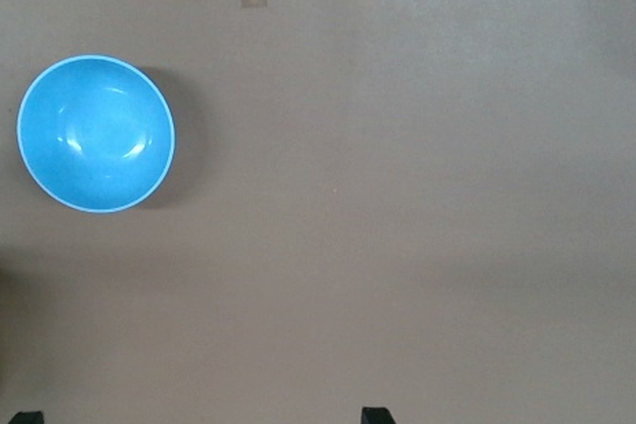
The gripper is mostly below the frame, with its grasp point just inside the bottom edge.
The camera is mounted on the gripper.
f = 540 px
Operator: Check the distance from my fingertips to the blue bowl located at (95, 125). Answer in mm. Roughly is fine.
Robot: 383
